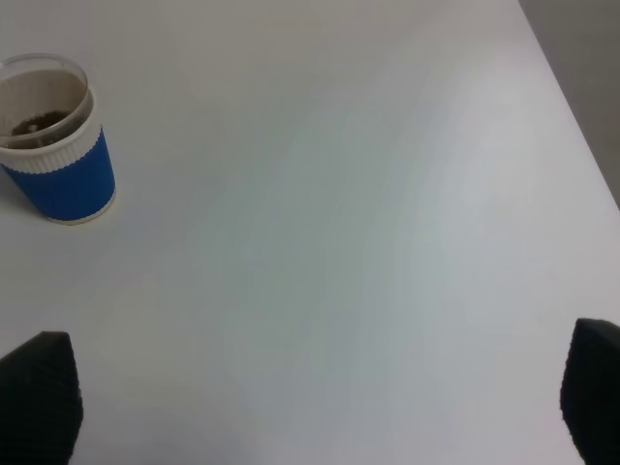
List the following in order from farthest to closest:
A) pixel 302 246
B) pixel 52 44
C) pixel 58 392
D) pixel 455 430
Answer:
1. pixel 52 44
2. pixel 302 246
3. pixel 455 430
4. pixel 58 392

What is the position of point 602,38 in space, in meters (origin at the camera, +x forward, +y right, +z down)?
(0.742, 0.371, -0.250)

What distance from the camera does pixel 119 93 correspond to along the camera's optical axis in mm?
504

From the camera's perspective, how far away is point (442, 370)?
353mm

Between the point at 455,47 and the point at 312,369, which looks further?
the point at 455,47

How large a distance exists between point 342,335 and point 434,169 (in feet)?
0.55

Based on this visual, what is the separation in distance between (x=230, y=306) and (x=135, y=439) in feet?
0.32

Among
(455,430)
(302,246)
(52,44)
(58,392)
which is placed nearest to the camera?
(58,392)

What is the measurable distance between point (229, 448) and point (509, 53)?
1.428ft

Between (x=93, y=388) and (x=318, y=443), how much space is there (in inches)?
5.26

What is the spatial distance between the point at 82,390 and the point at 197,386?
0.214 ft

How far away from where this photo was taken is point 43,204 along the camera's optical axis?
0.40 meters

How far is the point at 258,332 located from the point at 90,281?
11.8 cm

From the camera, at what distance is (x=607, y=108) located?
2.746 ft

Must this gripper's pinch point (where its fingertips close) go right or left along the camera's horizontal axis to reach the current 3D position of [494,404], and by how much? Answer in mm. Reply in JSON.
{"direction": "right", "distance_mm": 104}

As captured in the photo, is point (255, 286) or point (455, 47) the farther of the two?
point (455, 47)

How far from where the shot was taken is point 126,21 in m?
0.57

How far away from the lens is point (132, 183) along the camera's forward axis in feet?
1.45

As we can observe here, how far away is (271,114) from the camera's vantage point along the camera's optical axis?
0.49m

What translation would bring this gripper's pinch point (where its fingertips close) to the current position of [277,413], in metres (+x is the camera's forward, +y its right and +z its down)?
(0.215, -0.022, 0.070)

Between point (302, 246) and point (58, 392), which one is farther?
point (302, 246)

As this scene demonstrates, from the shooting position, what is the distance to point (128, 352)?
1.169 feet

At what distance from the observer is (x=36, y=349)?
106mm

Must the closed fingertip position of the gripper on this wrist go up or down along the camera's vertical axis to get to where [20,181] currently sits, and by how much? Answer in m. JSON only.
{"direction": "up", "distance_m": 0.065}

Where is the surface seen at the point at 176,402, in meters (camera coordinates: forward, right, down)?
(0.338, -0.075, 0.096)

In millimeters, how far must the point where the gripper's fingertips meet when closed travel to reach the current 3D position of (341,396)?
231

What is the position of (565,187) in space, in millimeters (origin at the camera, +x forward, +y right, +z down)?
(448, 196, -37)
